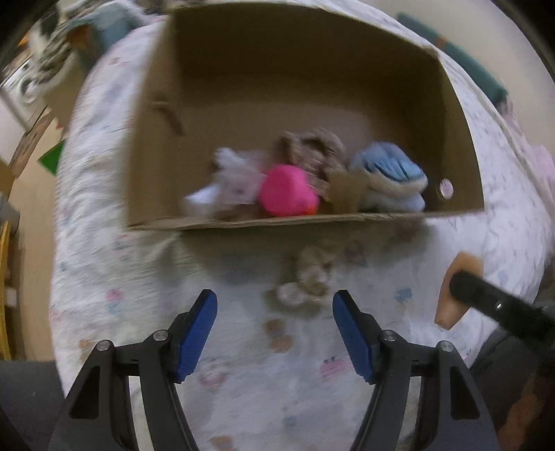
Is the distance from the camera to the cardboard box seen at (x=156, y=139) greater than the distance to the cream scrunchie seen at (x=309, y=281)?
No.
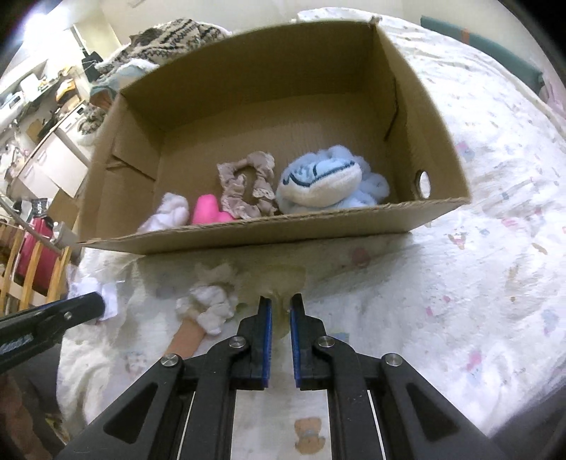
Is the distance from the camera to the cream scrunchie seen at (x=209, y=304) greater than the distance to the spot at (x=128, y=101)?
No.
